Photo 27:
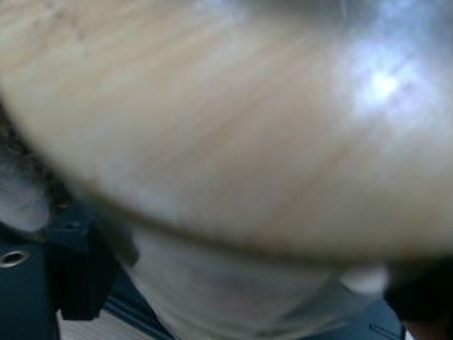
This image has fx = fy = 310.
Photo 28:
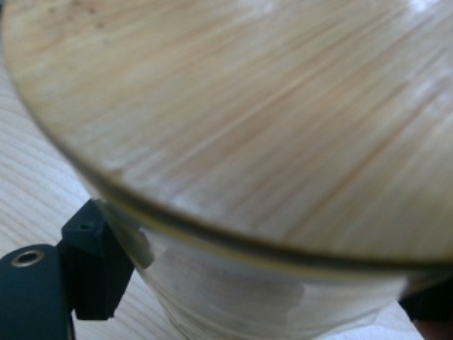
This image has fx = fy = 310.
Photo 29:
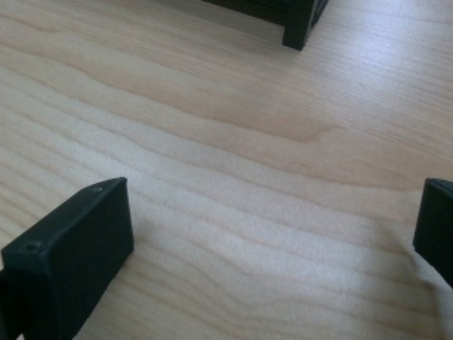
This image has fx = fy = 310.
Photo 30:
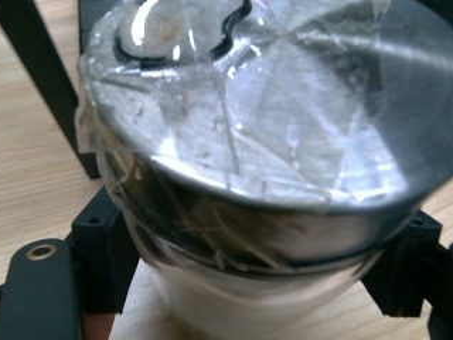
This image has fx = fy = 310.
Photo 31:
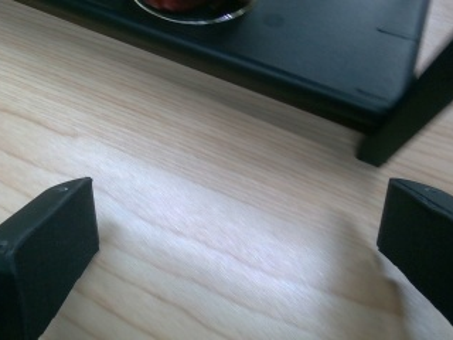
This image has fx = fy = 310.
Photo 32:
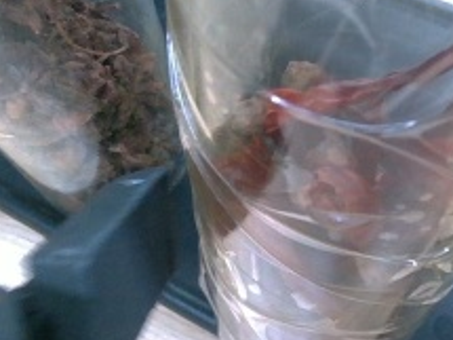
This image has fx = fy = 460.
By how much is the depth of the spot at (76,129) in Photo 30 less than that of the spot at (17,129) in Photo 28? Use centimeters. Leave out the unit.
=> 8.9
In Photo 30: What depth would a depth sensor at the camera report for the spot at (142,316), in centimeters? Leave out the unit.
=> 11.9
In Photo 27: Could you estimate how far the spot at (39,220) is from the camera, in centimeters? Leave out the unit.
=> 15.1
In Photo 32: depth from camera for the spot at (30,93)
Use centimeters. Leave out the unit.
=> 14.3
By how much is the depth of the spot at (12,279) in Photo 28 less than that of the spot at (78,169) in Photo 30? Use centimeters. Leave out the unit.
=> 9.5
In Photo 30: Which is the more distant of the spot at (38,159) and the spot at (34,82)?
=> spot at (38,159)
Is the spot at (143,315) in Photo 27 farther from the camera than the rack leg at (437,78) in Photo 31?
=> Yes
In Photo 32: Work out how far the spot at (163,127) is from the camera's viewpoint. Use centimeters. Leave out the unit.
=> 17.6
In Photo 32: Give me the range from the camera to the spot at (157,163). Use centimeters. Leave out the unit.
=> 17.8
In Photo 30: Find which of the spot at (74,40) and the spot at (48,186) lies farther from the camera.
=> spot at (74,40)
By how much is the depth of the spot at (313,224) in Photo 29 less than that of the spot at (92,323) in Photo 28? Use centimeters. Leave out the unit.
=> 5.0
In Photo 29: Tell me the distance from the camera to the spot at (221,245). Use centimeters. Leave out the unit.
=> 9.8
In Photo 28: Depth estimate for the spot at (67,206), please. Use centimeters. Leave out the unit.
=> 18.4
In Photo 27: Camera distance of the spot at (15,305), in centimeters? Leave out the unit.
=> 5.0
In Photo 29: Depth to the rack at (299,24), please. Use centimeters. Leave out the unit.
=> 13.2
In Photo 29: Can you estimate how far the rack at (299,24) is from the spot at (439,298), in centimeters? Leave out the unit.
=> 11.6
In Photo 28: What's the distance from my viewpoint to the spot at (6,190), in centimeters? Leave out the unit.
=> 18.6
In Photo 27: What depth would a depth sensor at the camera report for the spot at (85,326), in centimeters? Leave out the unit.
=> 16.5
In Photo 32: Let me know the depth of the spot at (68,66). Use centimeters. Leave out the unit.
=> 14.5
